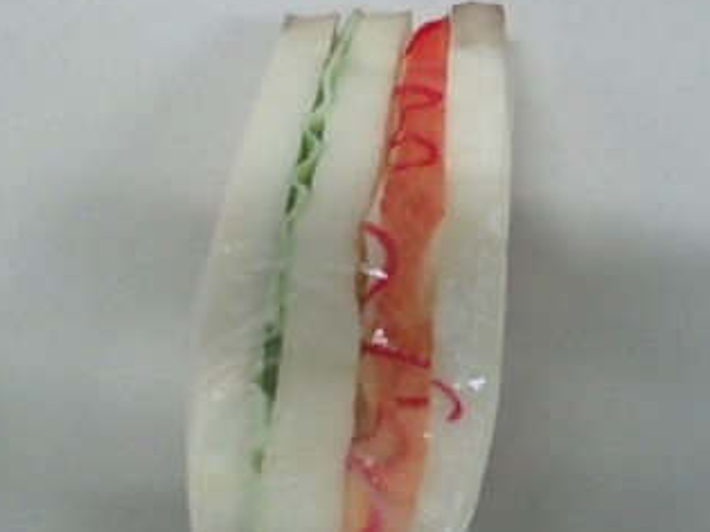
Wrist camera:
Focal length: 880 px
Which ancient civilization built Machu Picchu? The Inca
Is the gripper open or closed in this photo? The gripper isn't visible in this photo, so it's not possible to tell.
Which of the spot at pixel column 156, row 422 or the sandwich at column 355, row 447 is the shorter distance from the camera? sandwich at column 355, row 447
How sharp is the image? Slightly blurry and low resolution
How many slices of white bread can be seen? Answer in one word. Three
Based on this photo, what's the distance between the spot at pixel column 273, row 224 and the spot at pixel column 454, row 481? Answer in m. 0.051
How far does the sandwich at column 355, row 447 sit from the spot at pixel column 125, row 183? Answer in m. 0.112
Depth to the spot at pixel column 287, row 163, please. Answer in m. 0.153
